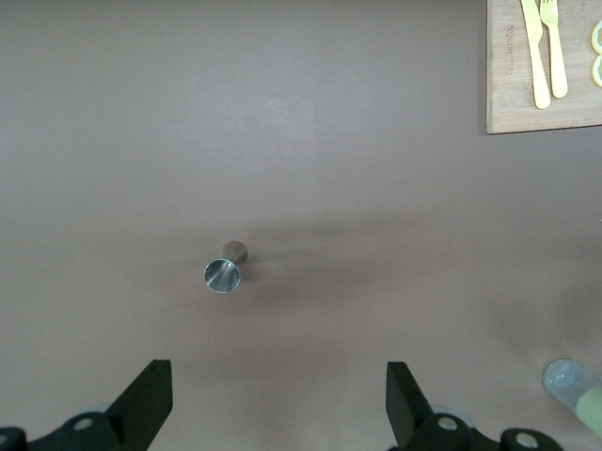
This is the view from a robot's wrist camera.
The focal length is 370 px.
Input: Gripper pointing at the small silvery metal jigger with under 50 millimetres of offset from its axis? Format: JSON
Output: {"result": false}
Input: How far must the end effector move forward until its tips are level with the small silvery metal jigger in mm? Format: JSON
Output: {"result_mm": 332}
